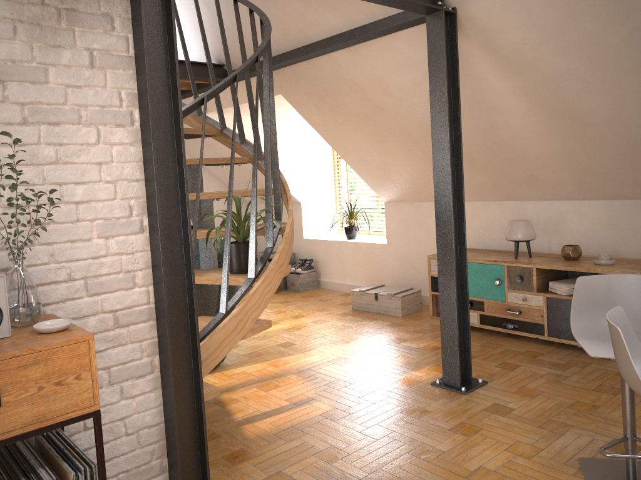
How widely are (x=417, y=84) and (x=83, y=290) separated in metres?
2.96

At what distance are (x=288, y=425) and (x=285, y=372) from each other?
2.89 feet

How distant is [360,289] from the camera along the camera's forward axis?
5713 millimetres

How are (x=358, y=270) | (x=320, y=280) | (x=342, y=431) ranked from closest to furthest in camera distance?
(x=342, y=431)
(x=358, y=270)
(x=320, y=280)

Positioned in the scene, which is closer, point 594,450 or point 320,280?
point 594,450

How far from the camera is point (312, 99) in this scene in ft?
16.5

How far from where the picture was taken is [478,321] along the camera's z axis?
465 centimetres

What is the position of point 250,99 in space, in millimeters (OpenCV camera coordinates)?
(-493, -819, 3884)

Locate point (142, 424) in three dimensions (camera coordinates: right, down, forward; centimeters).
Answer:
(-71, 83, 222)

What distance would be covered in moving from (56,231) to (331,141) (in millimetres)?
3746

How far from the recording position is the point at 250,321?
107 inches

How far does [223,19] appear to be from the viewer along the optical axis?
180 inches

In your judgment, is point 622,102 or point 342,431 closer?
point 342,431

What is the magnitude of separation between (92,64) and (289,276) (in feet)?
16.6

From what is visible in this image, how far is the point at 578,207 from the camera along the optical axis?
453 cm

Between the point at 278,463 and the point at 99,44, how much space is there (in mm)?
2065

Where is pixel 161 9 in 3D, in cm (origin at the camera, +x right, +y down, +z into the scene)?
(-64, -83, 221)

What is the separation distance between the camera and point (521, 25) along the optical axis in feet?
10.9

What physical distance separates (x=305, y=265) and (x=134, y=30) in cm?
501

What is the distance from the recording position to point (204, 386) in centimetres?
264

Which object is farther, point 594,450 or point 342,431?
point 342,431

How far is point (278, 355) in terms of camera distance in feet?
14.5

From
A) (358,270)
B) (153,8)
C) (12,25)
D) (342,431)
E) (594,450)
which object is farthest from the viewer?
(358,270)
